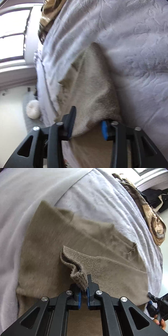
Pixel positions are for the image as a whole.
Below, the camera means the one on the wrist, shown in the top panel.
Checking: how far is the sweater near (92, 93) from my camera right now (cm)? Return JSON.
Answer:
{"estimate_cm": 12.6}
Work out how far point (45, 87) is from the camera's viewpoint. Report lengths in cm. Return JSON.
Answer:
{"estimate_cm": 56.0}
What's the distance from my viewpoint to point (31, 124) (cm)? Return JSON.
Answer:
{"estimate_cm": 112.2}
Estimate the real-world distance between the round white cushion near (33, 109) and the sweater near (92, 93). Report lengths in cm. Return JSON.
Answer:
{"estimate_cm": 148.9}
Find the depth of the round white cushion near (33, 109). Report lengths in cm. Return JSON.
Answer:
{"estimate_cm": 119.5}
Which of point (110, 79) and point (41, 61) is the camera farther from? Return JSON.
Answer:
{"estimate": "point (41, 61)"}
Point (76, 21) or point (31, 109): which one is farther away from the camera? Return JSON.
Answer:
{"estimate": "point (31, 109)"}
